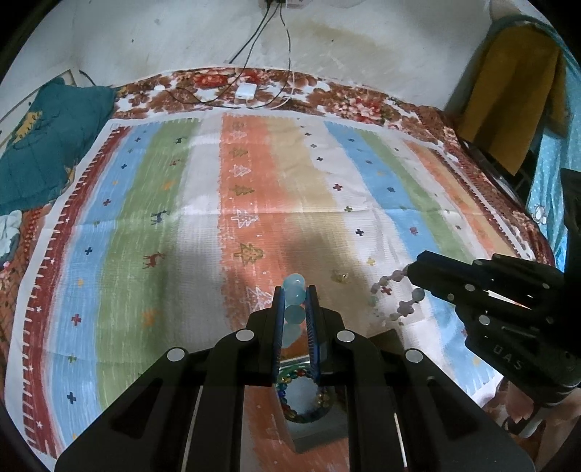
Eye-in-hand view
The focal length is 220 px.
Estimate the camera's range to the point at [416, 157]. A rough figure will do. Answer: 68 centimeters
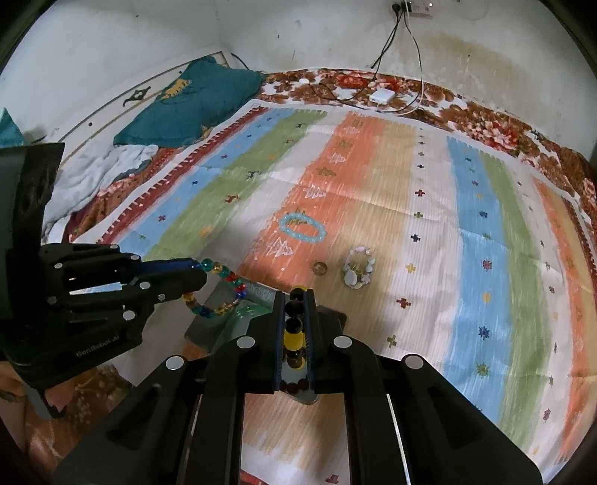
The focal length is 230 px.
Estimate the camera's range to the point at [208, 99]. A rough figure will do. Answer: 66 centimeters
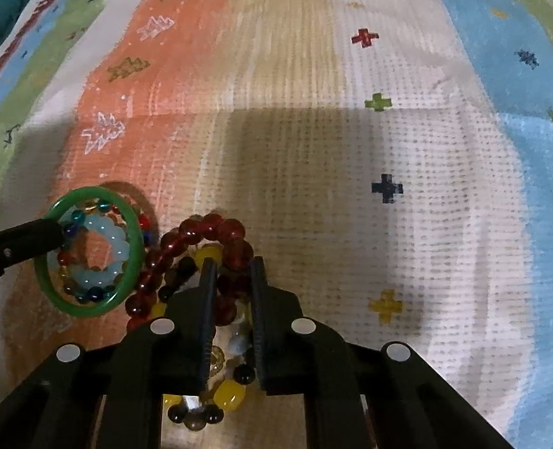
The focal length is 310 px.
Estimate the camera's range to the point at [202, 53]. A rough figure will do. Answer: 20 centimeters
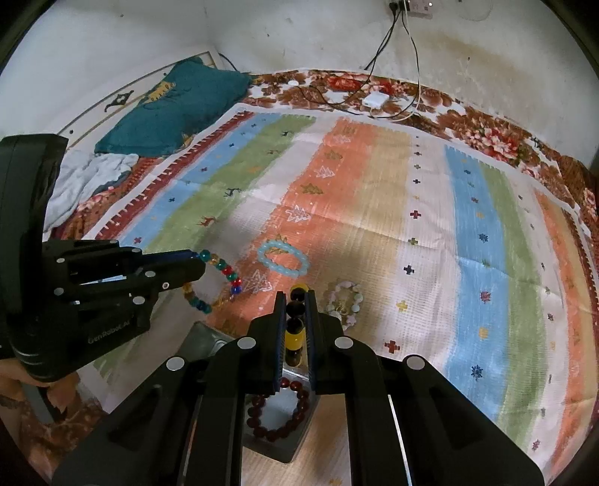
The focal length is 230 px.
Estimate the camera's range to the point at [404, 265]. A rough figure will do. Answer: 30 centimeters
